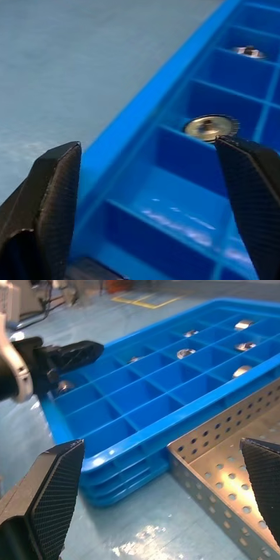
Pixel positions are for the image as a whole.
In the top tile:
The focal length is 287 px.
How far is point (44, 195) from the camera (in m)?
0.069
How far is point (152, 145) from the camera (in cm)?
15.8
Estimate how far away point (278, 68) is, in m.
0.206
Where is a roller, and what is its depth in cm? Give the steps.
Position in the image: (210, 127)
Edge pixels: (184, 128), (238, 128)
Size in pixels = 238 - 184 = 54 px
Actual size ≈ 3.0 cm
Depth = focal length · actual size / size in pixels = 287 · 3.0 / 54 = 15.9 cm
